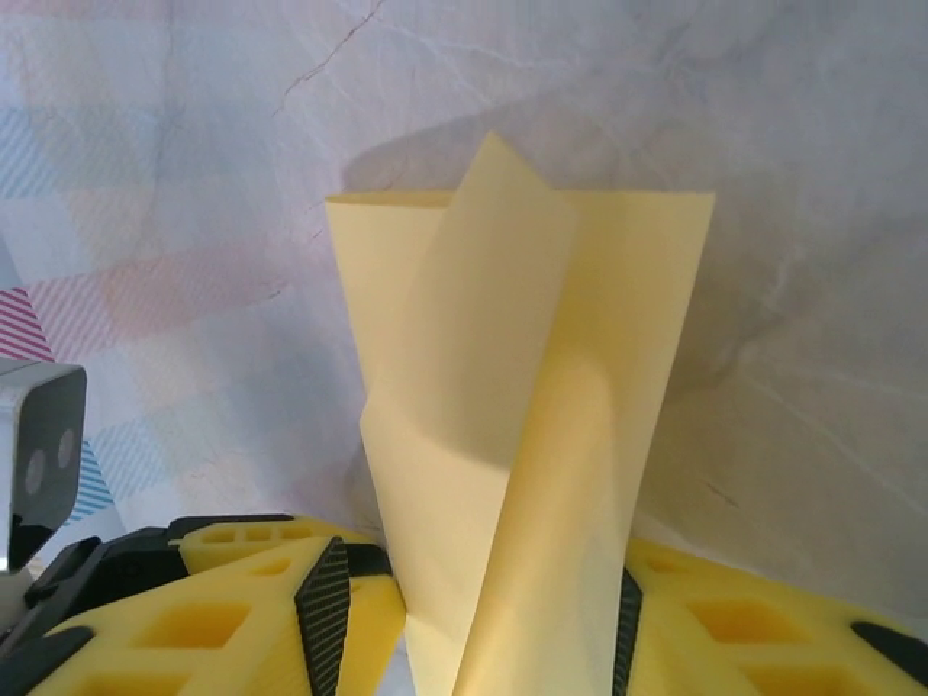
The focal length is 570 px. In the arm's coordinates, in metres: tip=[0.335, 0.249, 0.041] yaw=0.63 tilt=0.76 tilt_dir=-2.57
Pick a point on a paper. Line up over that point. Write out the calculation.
Paper: at (516, 308)
Going straight down, the gripper lands at: (522, 519)
Gap right in the picture: about -0.008 m
Gap up in the picture: about 0.037 m
Picture right, in the arm's axes = (cos(yaw), sin(yaw)) = (cos(0.63), sin(0.63)) = (0.808, 0.589)
Picture up, in the arm's axes = (-sin(yaw), cos(yaw)) = (-0.589, 0.808)
Move = gap right * picture right + gap up * picture up = -0.008 * (0.808, 0.589) + 0.037 * (-0.589, 0.808) = (-0.028, 0.025) m
New position = tip + move = (0.335, 0.249) + (-0.028, 0.025) = (0.307, 0.274) m
Distance to move = sqrt((-0.028)^2 + 0.025^2) = 0.038 m
Already lined up (within 0.02 m)? 0.038 >= 0.02, so no
